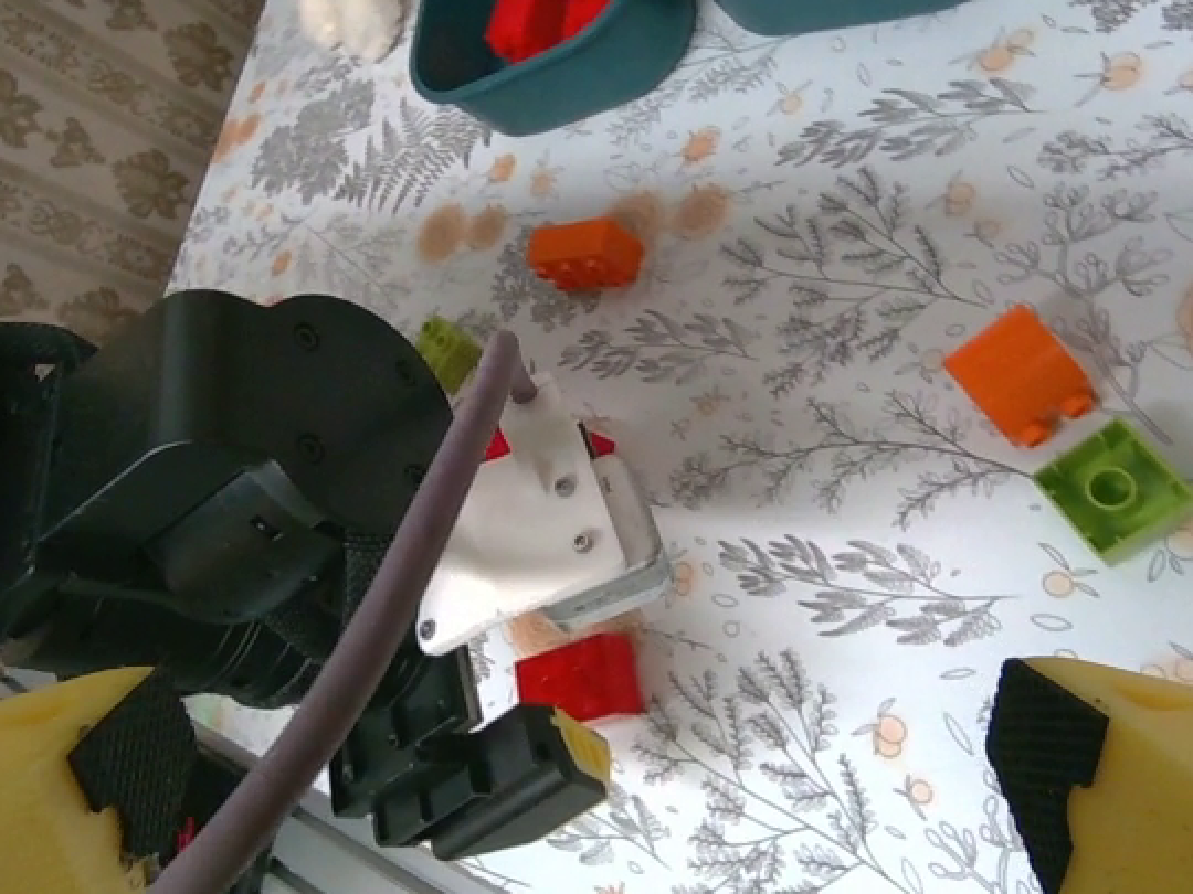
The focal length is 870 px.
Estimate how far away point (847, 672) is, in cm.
30.7
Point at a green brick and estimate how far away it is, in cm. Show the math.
Pixel: (1121, 497)
Opposite edges: (1074, 528), (1158, 457)
Size in the image = sqrt((1158 - 1074)^2 + (528 - 457)^2) = 110 px
Physical size ≈ 3.1 cm
Distance = focal length * physical size / size in the image = 870 * 3.1 / 110 = 24.5 cm
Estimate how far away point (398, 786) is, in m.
0.258
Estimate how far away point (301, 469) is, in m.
0.162
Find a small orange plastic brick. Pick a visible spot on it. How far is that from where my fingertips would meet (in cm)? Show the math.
Where the fingertips would meet: at (591, 702), depth ≈ 9.3 cm
Small orange plastic brick: at (1012, 369), depth ≈ 27.9 cm
Forward = object depth - fingertip depth = 27.9 - 9.3 = 18.6 cm
Right of the fingertips ≈ 13.9 cm
Down from the fingertips ≈ -3.7 cm
Straight-line distance = sqrt(forward^2 + right^2 + down^2) = sqrt(18.6^2 + 13.9^2 + (-3.7)^2) = 23.5 cm
